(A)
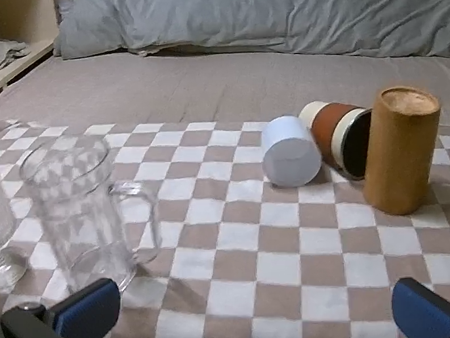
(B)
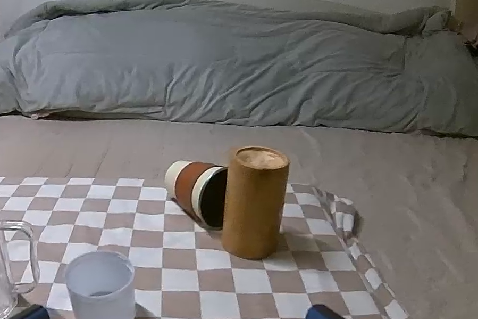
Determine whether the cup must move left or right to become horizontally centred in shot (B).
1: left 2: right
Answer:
2: right
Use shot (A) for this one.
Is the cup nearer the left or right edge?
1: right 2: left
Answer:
1: right
